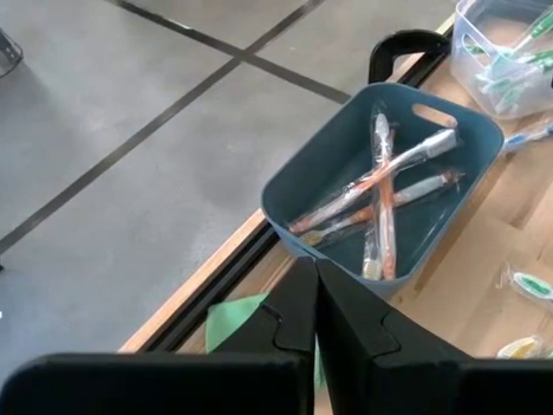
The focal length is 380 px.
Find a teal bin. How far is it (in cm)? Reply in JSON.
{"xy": [331, 161], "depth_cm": 39.5}
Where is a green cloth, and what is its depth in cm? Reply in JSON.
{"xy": [228, 313], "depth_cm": 34.1}
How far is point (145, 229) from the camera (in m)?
1.49
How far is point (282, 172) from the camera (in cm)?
34.8
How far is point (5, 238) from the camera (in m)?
1.57
